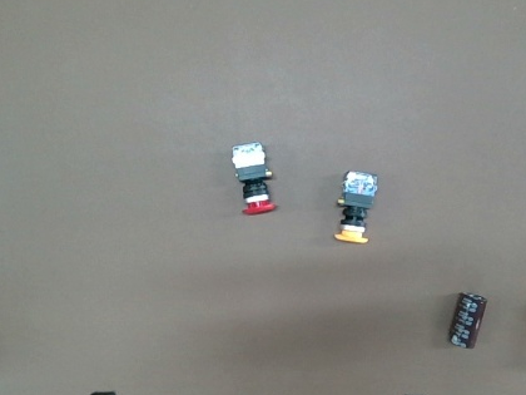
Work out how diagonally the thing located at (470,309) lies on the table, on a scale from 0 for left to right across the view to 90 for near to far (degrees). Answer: 77
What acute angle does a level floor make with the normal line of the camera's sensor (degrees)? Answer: 85
